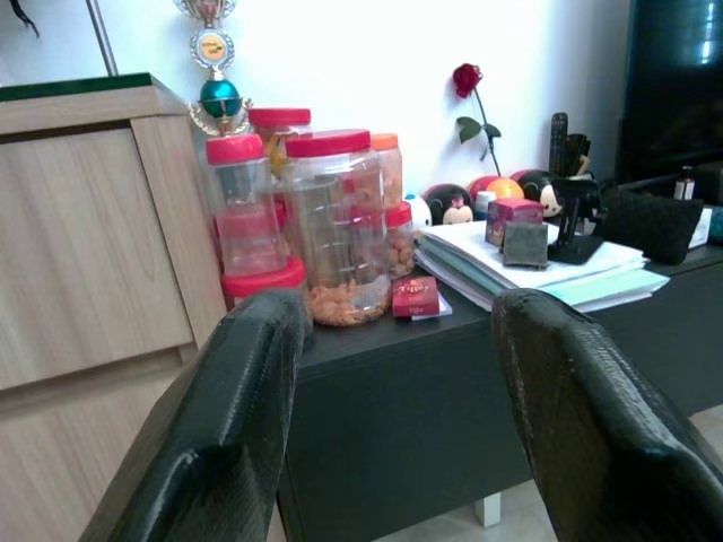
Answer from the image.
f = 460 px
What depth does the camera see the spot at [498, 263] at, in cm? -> I'd say 65.4 centimeters.
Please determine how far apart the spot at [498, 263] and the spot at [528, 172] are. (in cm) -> About 43.4 centimeters apart.
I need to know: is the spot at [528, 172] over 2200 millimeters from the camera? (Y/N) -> N
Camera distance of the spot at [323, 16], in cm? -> Somewhere near 82.3 centimeters.
